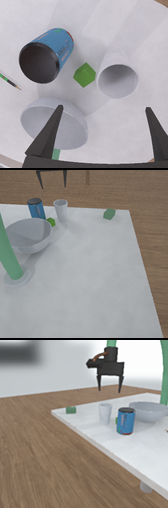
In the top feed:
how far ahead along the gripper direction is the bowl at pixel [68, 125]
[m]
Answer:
About 0.161 metres.
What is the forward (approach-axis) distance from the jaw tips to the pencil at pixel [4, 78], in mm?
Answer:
About 165 millimetres.
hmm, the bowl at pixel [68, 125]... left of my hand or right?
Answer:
Left.
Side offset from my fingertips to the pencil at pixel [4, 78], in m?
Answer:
Left by 0.297 metres.
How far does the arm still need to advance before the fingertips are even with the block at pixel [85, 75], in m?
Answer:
About 0.136 metres.
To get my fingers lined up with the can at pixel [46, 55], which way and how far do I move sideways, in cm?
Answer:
Left by 8.6 centimetres.
